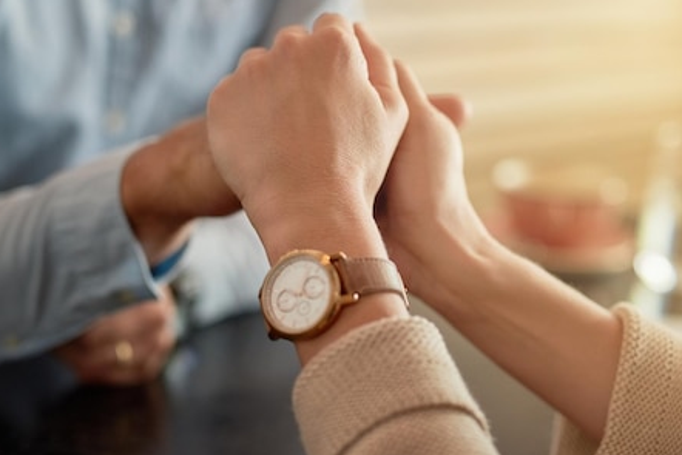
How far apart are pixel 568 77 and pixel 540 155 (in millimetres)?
194

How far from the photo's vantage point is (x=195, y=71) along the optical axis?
1.17 metres

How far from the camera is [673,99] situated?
8.63 feet

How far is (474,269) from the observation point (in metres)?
0.69

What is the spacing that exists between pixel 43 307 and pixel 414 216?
31cm

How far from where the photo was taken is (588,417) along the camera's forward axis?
0.64 m

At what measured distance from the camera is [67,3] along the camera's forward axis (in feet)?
3.43

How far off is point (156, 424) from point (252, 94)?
0.27 m

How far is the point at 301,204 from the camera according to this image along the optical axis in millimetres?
567

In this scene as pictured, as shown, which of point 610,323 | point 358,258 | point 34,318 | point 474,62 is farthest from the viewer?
point 474,62

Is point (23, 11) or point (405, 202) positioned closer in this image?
point (405, 202)

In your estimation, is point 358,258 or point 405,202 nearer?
point 358,258

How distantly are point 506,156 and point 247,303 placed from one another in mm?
1196

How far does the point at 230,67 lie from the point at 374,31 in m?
0.63

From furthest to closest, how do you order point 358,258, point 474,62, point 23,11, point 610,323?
point 474,62, point 23,11, point 610,323, point 358,258

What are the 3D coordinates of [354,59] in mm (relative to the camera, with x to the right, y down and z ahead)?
(8, -107, 658)

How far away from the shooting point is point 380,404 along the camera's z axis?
18.4 inches

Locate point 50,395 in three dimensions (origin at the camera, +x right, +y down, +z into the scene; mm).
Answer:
(-228, 132, 820)

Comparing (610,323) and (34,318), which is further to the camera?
(34,318)

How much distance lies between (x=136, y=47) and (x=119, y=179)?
0.40 meters

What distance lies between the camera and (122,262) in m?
0.77

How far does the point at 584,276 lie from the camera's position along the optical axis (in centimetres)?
124

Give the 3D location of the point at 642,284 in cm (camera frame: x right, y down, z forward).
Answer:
(36, 7, 125)
